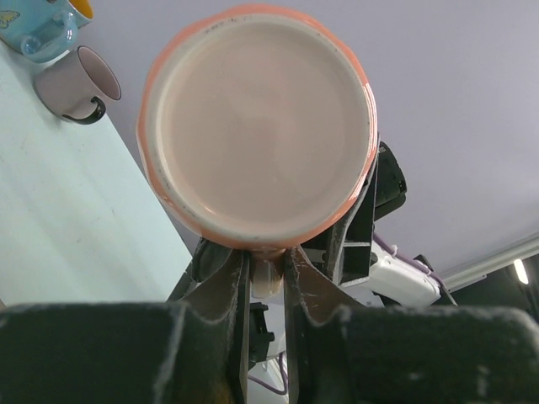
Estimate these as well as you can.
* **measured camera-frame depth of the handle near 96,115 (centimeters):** 48.4
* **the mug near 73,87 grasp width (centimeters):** 11.5
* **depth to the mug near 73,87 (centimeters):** 46.9
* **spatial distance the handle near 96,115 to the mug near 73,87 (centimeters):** 4.7
